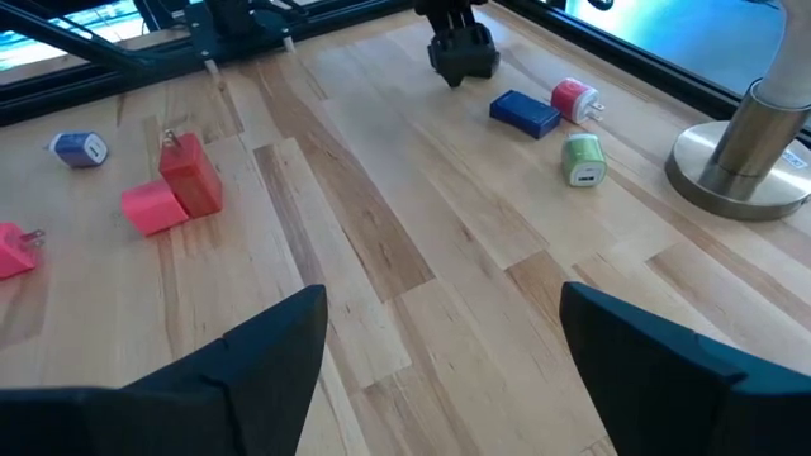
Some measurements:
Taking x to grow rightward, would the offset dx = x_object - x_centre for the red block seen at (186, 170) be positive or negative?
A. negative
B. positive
A

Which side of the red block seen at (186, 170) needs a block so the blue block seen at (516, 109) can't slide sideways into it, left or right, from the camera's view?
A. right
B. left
A

